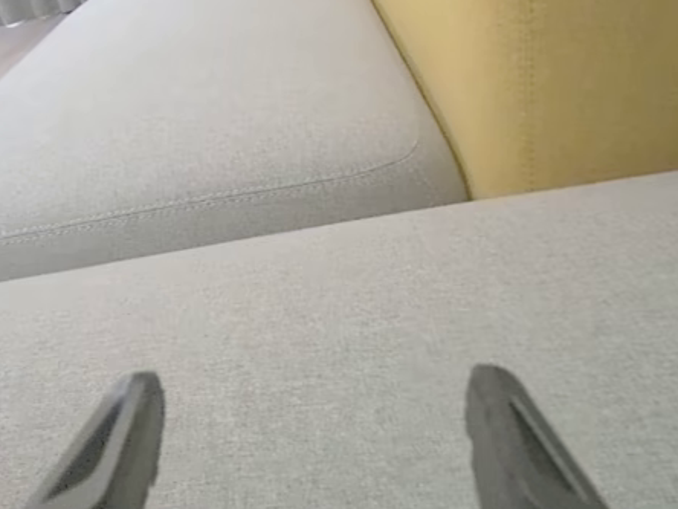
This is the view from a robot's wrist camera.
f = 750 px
Going by depth from the camera, is the surface at (319,19) the nearer one relative to the surface at (675,471)?
=> no
Going by depth from the camera, is the surface at (413,271) the nearer one relative to the surface at (406,147)?
=> yes
Going by depth from the camera, is the surface at (49,84) the nearer one relative to the surface at (100,500)?
=> no
Quick one: depth of the surface at (495,95)? Tell me briefly.
=> The range from the camera to the surface at (495,95) is 584 millimeters.
Measure the surface at (413,271) to the surface at (406,147), straight line. Tell me briefly.
=> As the crow flies, the surface at (413,271) to the surface at (406,147) is 297 millimeters.
